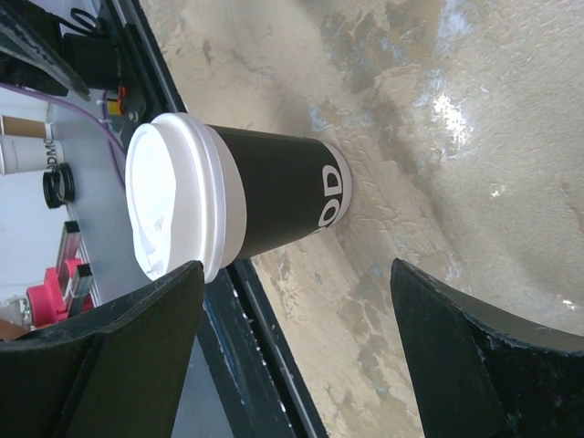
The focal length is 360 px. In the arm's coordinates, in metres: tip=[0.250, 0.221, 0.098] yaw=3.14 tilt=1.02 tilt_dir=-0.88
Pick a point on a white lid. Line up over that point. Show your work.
White lid: at (175, 191)
Going straight down, the gripper lands at: (408, 237)
Gap right in the picture ≈ -0.042 m
Gap up in the picture ≈ 0.031 m
Picture right, in the arm's axes = (cos(yaw), sin(yaw)) = (cos(3.14), sin(3.14)) = (-1.000, 0.002)
Picture up, in the arm's axes = (-sin(yaw), cos(yaw)) = (-0.002, -1.000)
Move = gap right · picture right + gap up · picture up = -0.042 · (-1.000, 0.002) + 0.031 · (-0.002, -1.000) = (0.042, -0.031) m
Target = tip + move = (0.250, 0.221) + (0.042, -0.031) = (0.292, 0.190) m
Distance to move = √(0.042² + (-0.031)²) = 0.052 m
Lined up already (within 0.02 m)? 0.052 ≥ 0.02, so no
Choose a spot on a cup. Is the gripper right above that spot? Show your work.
Cup: at (217, 196)
Going straight down, the gripper lands at: (408, 237)
Gap right in the picture ≈ -0.031 m
Gap up in the picture ≈ 0.029 m
Picture right, in the arm's axes = (cos(yaw), sin(yaw)) = (cos(3.14), sin(3.14)) = (-1.000, 0.002)
Picture up, in the arm's axes = (-sin(yaw), cos(yaw)) = (-0.002, -1.000)
Move = gap right · picture right + gap up · picture up = -0.031 · (-1.000, 0.002) + 0.029 · (-0.002, -1.000) = (0.031, -0.029) m
Target = tip + move = (0.250, 0.221) + (0.031, -0.029) = (0.281, 0.192) m
Distance to move = √(0.031² + (-0.029)²) = 0.042 m
Lined up (within 0.02 m)? 0.042 ≥ 0.02, so no
